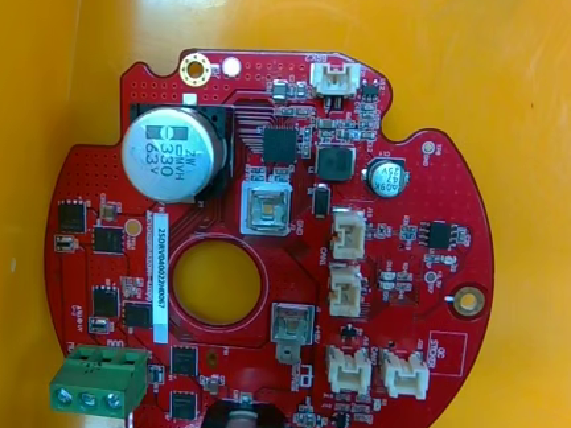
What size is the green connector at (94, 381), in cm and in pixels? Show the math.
True span ≈ 1.9 cm
Edges: (53, 379), (146, 384)
Apparent span = √((146 - 53)² + (384 - 379)²) = 93 px
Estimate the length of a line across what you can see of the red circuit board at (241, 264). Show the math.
True span ≈ 9.0 cm
Edges: (45, 261), (491, 270)
Apparent span = √((491 - 45)² + (270 - 261)²) = 446 px
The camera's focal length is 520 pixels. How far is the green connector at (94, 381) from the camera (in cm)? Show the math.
Distance = focal length × true span / apparent span = 520 × 1.9 / 93 = 10.6 cm
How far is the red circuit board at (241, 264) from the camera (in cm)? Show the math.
Distance = focal length × true span / apparent span = 520 × 9.0 / 446 = 10.5 cm
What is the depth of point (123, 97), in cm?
10.1
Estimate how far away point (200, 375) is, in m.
0.111
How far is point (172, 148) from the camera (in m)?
0.085
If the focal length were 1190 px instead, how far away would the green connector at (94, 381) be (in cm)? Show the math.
Distance = focal length × true span / apparent span = 1190 × 1.9 / 93 = 24.3 cm
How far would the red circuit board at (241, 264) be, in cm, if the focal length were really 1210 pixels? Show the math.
Distance = focal length × true span / apparent span = 1210 × 9.0 / 446 = 24.4 cm
